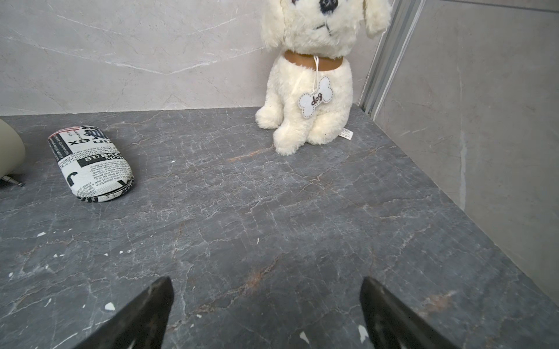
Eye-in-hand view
How far from the camera would you say pixel (280,237) is? A rough figure will do. Spell it out.
Answer: twenty-one centimetres
What is the depth value of pixel (294,150)? A rough figure will do. Spell it out.
Answer: thirty-one centimetres
Pixel (215,250) is it farther from camera than pixel (260,174)?
Answer: no
need distance pixel (280,237) to pixel (260,174)
A rough figure will do. Spell it out.
Answer: ten centimetres
What is the distance between the camera and pixel (351,315)? A rough figure will do. Spell it out.
Answer: seventeen centimetres
What's the depth of pixel (183,139) in this frame? A rough figure will do. Spell it out.
Answer: thirty-three centimetres
